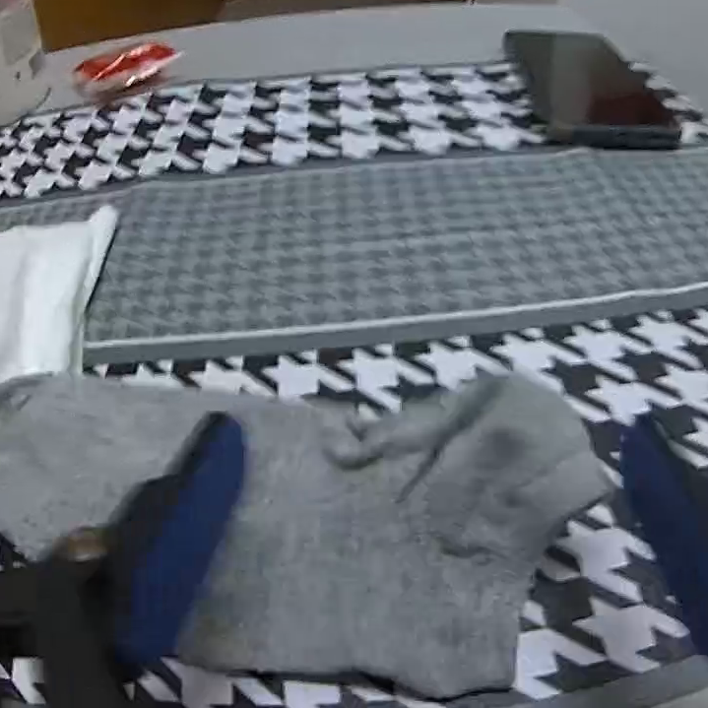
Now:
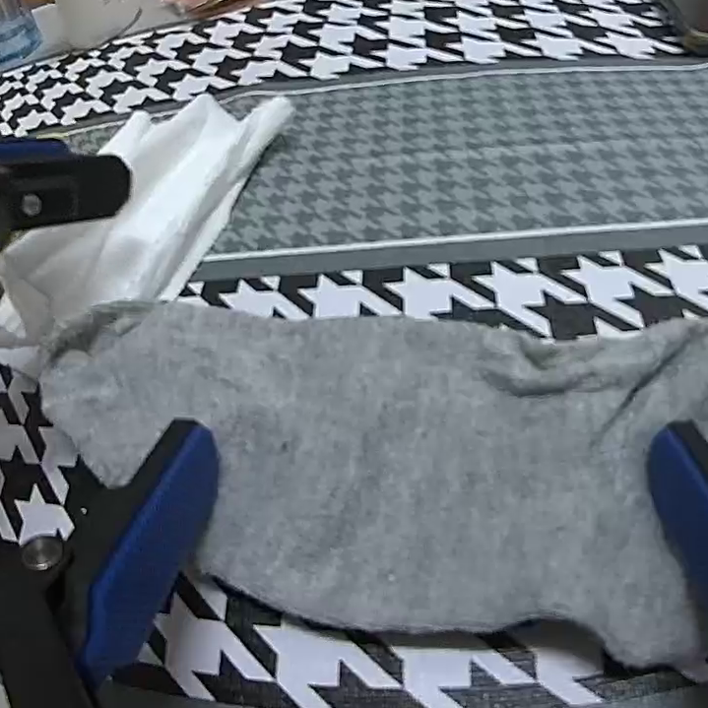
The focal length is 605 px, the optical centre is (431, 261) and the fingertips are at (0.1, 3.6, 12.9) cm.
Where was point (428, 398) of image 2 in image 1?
[276, 471]
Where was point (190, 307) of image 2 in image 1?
[73, 378]
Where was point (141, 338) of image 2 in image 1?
[33, 409]
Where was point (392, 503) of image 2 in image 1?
[241, 561]
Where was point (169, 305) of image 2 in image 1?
[55, 377]
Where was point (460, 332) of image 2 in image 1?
[304, 411]
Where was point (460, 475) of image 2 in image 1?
[294, 537]
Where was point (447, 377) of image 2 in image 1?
[292, 452]
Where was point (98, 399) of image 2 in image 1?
out of view
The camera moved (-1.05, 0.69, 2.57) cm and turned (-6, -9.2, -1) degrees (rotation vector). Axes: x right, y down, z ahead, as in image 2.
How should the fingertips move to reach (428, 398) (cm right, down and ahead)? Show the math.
In image 1: (276, 471)
Lens distortion: too large to triangulate
Depth: about 12.7 cm
Right of the camera = (x - centre x) * depth / focal length = (428 - 431) * 12.7 / 605 = -0.1 cm
Down from the camera = (y - centre y) * depth / focal length = (398 - 261) * 12.7 / 605 = 2.9 cm
From the fingertips = (right, down, depth) - fingertips = (-0.1, 2.9, 12.7) - (0.1, 3.6, 12.9) = (-0.2, -0.7, -0.2) cm
Is that point where the fingertips would close? yes
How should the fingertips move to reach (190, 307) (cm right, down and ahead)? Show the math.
In image 1: (73, 378)
Lens distortion: too large to triangulate
Depth: about 14.7 cm
Right of the camera: about -6.2 cm
Down from the camera: about 1.2 cm
From the fingertips = (right, down, depth) - fingertips = (-6.2, 1.2, 14.7) - (0.1, 3.6, 12.9) = (-6.3, -2.4, 1.8) cm
Is that point where the fingertips would close? no
